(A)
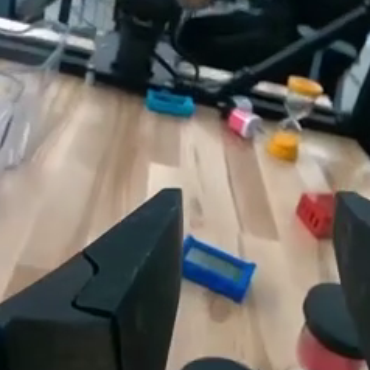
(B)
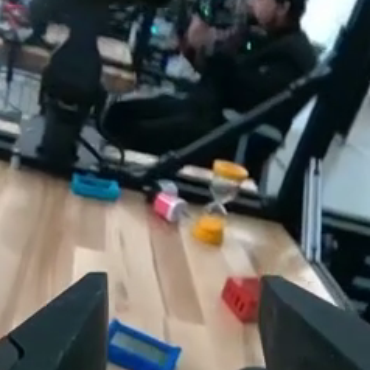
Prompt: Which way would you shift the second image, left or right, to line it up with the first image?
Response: right

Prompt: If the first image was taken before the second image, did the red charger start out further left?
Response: no

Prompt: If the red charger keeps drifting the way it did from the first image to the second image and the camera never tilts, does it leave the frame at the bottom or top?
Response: bottom

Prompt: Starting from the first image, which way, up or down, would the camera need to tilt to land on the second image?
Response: up

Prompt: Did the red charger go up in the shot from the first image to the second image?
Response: no

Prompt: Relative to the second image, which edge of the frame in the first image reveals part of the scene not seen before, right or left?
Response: left

